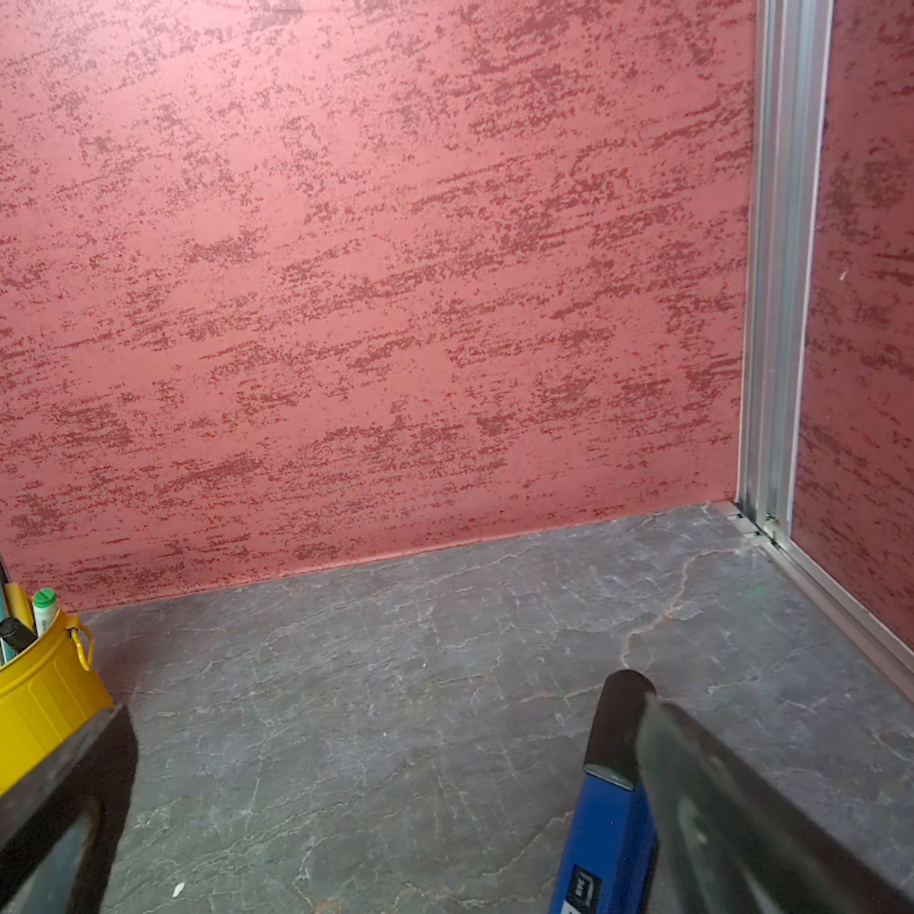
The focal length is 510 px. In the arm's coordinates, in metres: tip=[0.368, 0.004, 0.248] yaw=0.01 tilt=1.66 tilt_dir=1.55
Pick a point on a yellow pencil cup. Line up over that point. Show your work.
Yellow pencil cup: pixel (17, 713)
Where the gripper would land: below the picture
Offset right in the picture ≈ -0.305 m
Offset up in the picture ≈ 0.203 m
Picture right, in the arm's axes = (cos(yaw), sin(yaw)) = (cos(0.01), sin(0.01)) = (1.000, 0.010)
Picture up, in the arm's axes = (-sin(yaw), cos(yaw)) = (-0.010, 1.000)
Move = offset right × picture right + offset up × picture up = -0.305 × (1.000, 0.010) + 0.203 × (-0.010, 1.000) = (-0.307, 0.200) m
New position = tip + move = (0.368, 0.004) + (-0.307, 0.200) = (0.061, 0.204) m
Distance to move = √((-0.307)² + 0.200²) = 0.366 m
Lined up already (within 0.02 m)? 0.366 ≥ 0.02, so no
